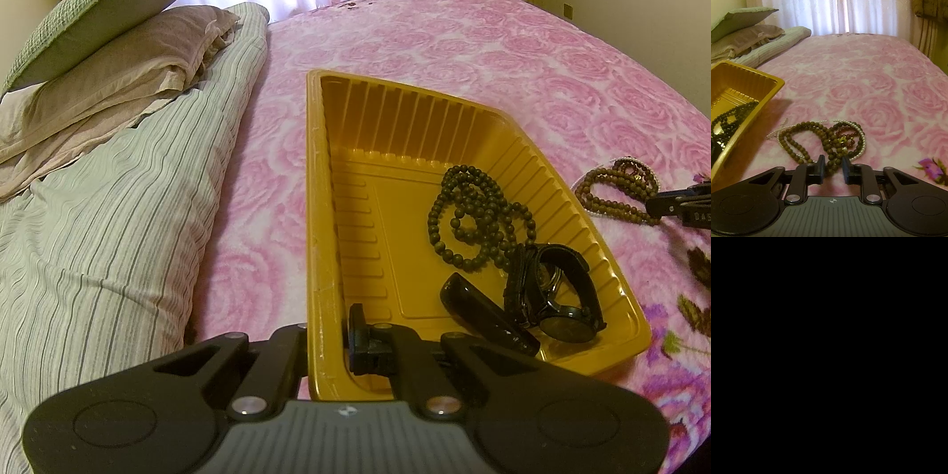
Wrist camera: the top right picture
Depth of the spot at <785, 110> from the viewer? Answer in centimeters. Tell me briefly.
From the lens, the spot at <785, 110> is about 26.6 cm away.

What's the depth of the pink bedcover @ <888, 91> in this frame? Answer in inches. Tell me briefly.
The distance between the lens and the pink bedcover @ <888, 91> is 11.0 in.

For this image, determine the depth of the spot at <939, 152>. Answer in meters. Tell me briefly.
Seen from the camera, the spot at <939, 152> lies at a depth of 0.146 m.

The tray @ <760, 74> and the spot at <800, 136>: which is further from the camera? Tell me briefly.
Of the two, the tray @ <760, 74> and the spot at <800, 136>, the farther is the tray @ <760, 74>.

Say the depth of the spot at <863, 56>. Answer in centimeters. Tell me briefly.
The spot at <863, 56> appears at a camera distance of 51.5 cm.

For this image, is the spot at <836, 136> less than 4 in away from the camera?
no

